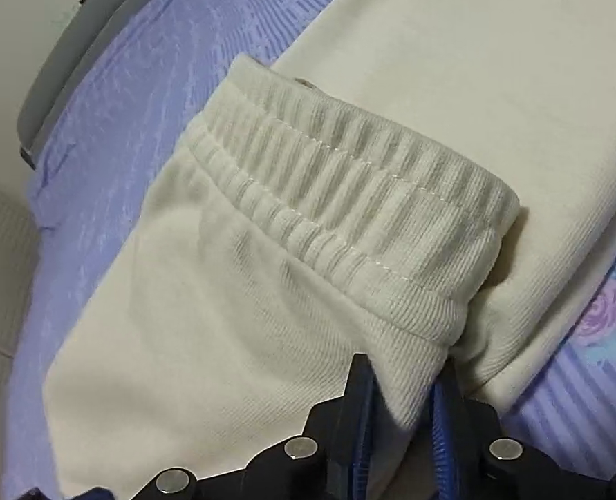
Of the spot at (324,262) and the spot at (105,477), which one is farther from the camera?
the spot at (105,477)
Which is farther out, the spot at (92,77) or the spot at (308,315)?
the spot at (92,77)
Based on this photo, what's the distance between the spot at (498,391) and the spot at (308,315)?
59 mm
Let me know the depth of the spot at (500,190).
107 mm
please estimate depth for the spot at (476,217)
106 mm
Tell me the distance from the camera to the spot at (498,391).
105 mm
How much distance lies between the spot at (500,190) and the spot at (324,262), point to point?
53 mm
